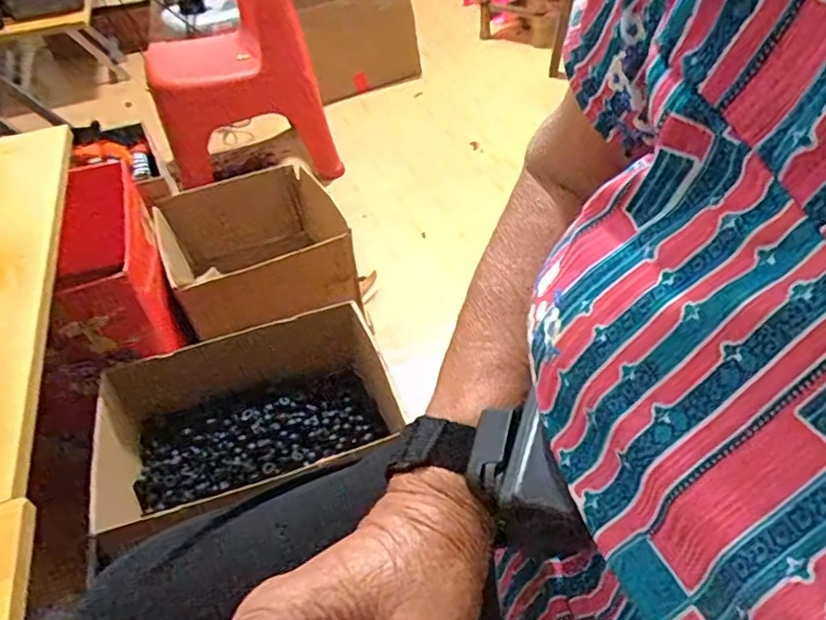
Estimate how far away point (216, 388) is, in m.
0.745
